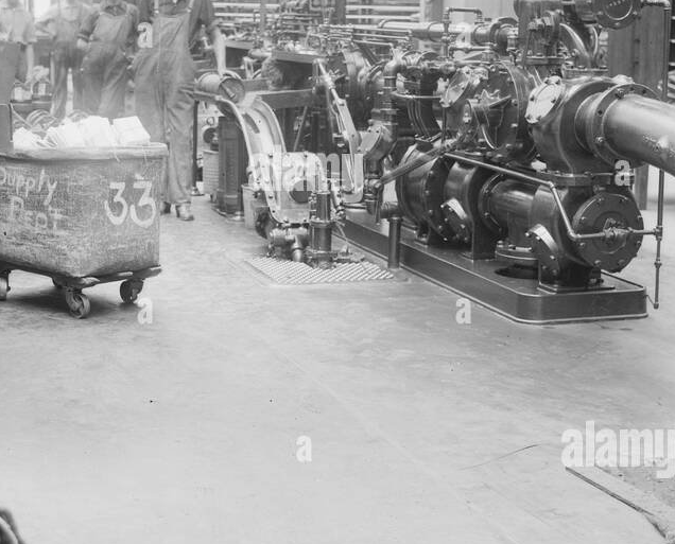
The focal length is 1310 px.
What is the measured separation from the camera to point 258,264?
7.77 meters

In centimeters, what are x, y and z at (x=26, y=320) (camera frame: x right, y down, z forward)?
(-149, 23, 622)

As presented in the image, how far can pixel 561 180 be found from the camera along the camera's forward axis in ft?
20.8

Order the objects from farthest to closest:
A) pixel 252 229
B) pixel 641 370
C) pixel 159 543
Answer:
pixel 252 229, pixel 641 370, pixel 159 543

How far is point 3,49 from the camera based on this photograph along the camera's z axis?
17.6ft

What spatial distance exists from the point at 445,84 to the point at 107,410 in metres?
3.59

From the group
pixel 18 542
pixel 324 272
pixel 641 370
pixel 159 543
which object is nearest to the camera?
pixel 18 542

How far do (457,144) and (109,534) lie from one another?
3.99 meters

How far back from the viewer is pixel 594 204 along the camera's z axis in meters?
6.32

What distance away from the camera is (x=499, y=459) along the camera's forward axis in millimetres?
4456

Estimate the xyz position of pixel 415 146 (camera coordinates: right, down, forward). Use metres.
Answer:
(0.47, -0.75, 7.81)

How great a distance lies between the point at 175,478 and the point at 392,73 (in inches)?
179

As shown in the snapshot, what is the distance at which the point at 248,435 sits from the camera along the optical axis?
15.1 ft

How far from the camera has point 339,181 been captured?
8463 mm

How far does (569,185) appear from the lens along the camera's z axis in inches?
249

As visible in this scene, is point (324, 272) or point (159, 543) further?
point (324, 272)

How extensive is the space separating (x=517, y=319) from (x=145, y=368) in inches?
78.5

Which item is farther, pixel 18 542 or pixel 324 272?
pixel 324 272

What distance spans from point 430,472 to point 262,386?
1.13m

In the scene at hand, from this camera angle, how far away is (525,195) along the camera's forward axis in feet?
22.1

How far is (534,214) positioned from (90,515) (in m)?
3.32

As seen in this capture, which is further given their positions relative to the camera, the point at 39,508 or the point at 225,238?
the point at 225,238

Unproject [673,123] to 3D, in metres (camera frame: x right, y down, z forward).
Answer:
(1.45, -0.64, 5.65)
